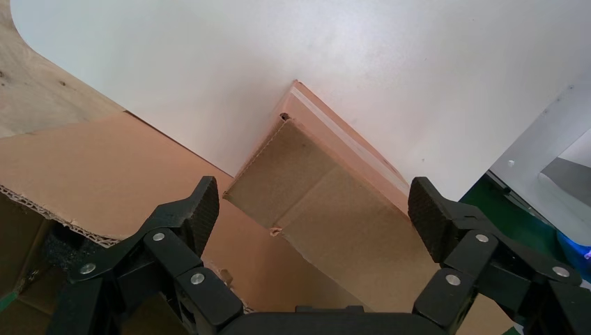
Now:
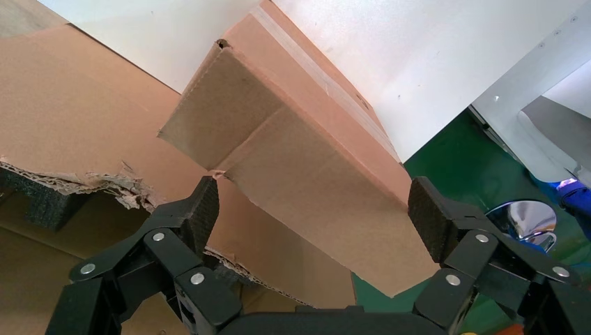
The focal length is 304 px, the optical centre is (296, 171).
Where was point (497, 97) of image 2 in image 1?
[511, 161]
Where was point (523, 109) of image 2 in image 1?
[542, 171]
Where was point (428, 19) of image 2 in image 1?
[441, 91]
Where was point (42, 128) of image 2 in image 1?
[105, 195]
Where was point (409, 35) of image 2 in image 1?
[426, 106]
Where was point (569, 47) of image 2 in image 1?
[573, 112]
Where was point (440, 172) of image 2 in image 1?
hidden
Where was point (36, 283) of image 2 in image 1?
out of view
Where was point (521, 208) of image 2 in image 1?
hidden
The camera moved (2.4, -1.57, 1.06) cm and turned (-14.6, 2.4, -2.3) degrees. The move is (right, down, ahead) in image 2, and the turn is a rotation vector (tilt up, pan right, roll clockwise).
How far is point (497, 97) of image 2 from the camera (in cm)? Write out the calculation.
Same point in image 1: (511, 161)
Lens distortion: small
Corrected for the turn = (511, 161) rotated by (14.6, -2.4, 2.3) degrees = (502, 91)
Parallax in y = 91 − 97 = -6 px, too small to triangulate
Depth ≈ 73.2 cm
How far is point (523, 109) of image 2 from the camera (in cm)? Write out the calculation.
Same point in image 1: (542, 171)
Lens distortion: small
Corrected for the turn = (542, 171) rotated by (14.6, -2.4, 2.3) degrees = (530, 103)
Parallax in x = 530 − 523 = 7 px, too small to triangulate
Depth ≈ 73.8 cm
